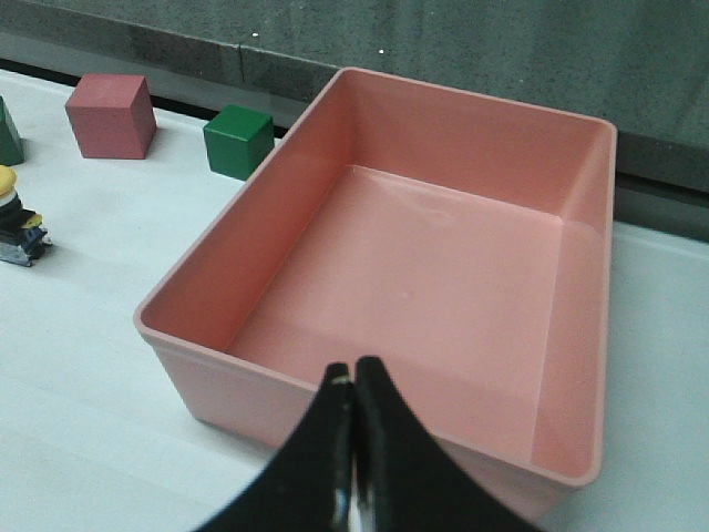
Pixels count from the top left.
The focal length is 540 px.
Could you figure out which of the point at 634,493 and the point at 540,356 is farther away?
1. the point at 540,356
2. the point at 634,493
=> 1. the point at 540,356
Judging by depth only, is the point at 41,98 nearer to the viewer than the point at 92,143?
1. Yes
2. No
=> 2. No
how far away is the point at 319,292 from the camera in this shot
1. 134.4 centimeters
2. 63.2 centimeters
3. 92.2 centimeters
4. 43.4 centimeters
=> 4. 43.4 centimeters
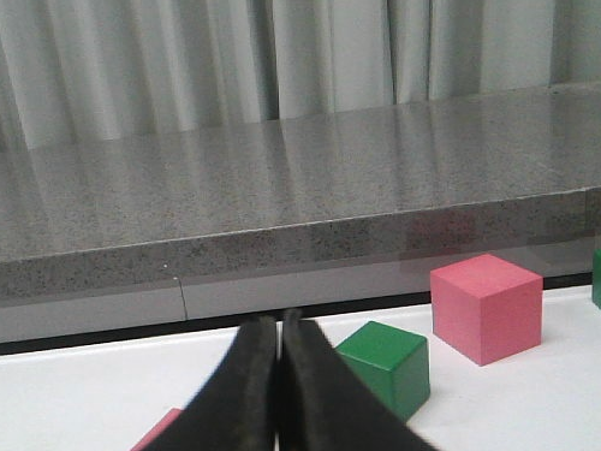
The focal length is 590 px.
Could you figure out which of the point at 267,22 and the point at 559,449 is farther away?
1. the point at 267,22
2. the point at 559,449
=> 1. the point at 267,22
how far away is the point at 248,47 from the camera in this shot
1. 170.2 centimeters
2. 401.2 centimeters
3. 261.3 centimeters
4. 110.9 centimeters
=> 4. 110.9 centimeters
